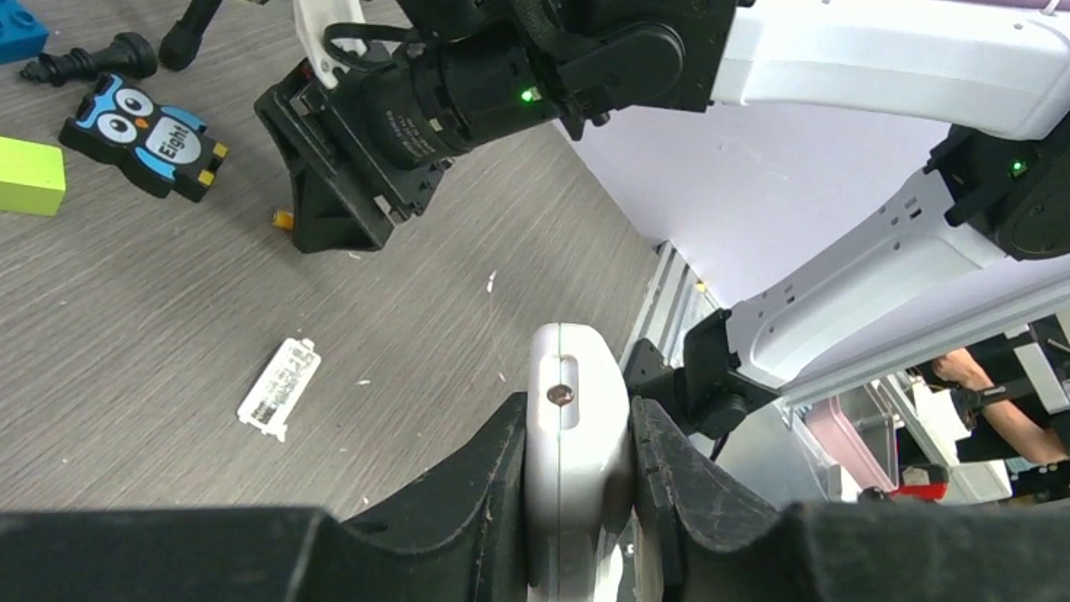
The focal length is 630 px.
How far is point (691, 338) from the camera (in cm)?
55.5
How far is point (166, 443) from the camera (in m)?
0.310
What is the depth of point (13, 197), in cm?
29.4
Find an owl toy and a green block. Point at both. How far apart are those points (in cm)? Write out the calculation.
Owl toy: pixel (133, 133), depth: about 34.3 cm
Green block: pixel (16, 166), depth: about 28.9 cm
Difference across the image: about 3.6 cm
Depth difference = 34.3 - 28.9 = 5.4 cm
Straight-line distance = sqrt(difference across the image^2 + depth difference^2) = sqrt(3.6^2 + 5.4^2) = 6.5 cm
